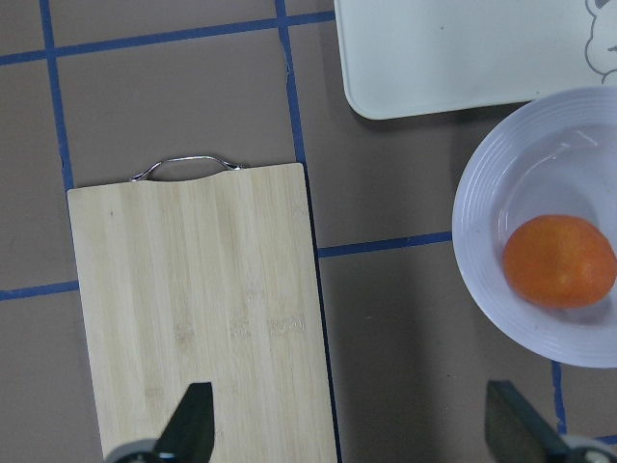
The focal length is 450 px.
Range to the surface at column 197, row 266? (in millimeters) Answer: 453 mm
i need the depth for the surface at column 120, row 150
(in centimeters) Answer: 46.0 cm
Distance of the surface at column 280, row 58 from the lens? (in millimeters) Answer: 456 mm
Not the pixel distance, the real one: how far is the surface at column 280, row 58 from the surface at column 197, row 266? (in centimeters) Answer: 22.9 cm
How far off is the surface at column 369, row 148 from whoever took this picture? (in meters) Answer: 0.461 m
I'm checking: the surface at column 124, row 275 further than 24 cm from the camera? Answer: yes
